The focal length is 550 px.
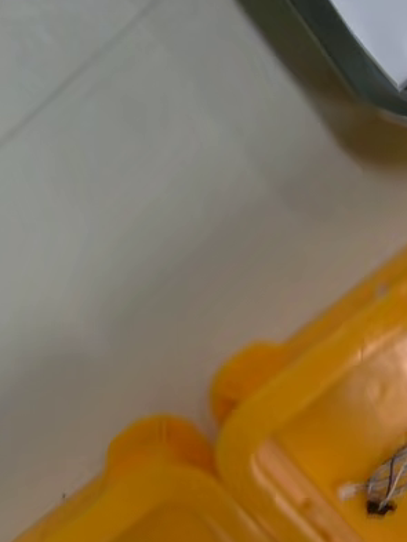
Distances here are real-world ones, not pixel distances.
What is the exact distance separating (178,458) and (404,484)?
0.140m

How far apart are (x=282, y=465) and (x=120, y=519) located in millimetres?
95

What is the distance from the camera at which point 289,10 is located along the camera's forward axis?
24.2 centimetres

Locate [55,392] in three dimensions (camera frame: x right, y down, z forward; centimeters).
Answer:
(-6.9, 5.7, 24.7)

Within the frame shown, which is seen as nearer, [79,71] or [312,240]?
[79,71]

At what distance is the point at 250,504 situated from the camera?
19.8 centimetres

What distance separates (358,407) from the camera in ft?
0.883

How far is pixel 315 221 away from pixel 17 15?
0.505 feet

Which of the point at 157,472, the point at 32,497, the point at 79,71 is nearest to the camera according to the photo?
the point at 157,472

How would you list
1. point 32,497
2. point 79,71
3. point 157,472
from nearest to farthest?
point 157,472 → point 79,71 → point 32,497

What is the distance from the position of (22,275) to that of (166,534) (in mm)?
149

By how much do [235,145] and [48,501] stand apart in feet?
0.626

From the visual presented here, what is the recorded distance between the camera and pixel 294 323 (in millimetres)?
260

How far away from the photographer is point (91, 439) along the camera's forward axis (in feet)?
0.831

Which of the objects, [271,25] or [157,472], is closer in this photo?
[157,472]

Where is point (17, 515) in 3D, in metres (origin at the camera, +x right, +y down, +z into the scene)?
(-0.092, 0.121, 0.253)

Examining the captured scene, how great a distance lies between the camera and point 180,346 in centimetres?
25.4

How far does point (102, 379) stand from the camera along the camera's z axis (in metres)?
0.250

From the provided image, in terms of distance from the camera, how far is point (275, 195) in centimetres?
25.1

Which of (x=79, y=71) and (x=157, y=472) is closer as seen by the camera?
(x=157, y=472)

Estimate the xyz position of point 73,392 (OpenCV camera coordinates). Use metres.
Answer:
(-0.061, 0.057, 0.248)

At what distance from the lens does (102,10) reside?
23.1cm

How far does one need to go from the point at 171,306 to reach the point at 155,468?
8.1 centimetres
